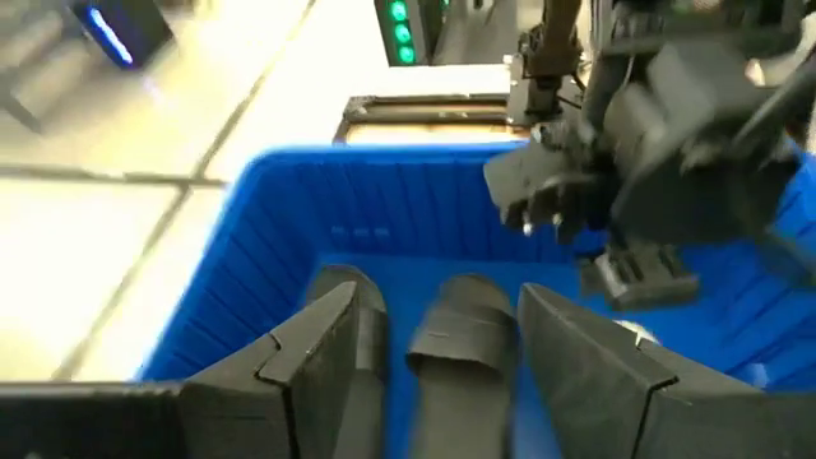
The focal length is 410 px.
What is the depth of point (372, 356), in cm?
41.5
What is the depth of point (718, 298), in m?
0.443
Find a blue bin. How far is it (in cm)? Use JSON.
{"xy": [384, 209], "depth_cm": 53.0}
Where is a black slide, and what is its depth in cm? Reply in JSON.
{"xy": [463, 355], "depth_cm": 37.5}
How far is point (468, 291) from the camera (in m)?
0.448
